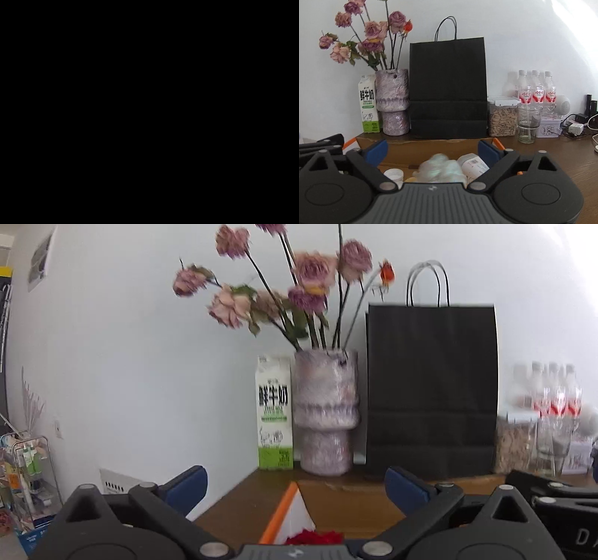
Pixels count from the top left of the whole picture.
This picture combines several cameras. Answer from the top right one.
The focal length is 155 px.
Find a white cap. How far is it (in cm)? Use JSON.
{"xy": [394, 174], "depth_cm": 28.3}
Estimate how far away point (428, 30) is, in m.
0.57
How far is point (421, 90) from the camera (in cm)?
50.9
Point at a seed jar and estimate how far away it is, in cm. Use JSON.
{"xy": [502, 119], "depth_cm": 46.8}
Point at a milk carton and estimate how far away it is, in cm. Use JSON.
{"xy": [369, 105], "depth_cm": 57.3}
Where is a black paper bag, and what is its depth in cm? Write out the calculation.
Position in the image: (447, 89)
Opposite edges: (409, 78), (486, 78)
Apparent size = 486 - 409 = 77 px
True size: about 24.8 cm
Distance from the camera = focal length * true size / apparent size = 155 * 24.8 / 77 = 49.9 cm
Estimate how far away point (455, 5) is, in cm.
53.1
